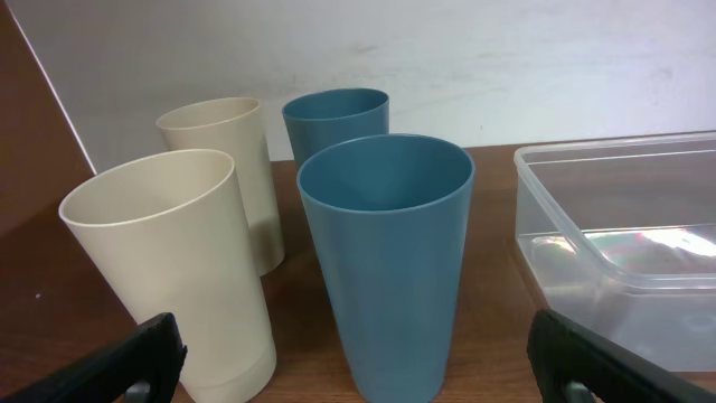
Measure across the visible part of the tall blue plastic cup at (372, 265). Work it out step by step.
Physical size ≈ 7.5 cm
Edges: (319, 258), (458, 277)
Size in the image = √((458 − 319)² + (277 − 258)²) = 140 px
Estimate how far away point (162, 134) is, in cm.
30.0
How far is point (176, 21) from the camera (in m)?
0.54
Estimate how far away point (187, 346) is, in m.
0.21
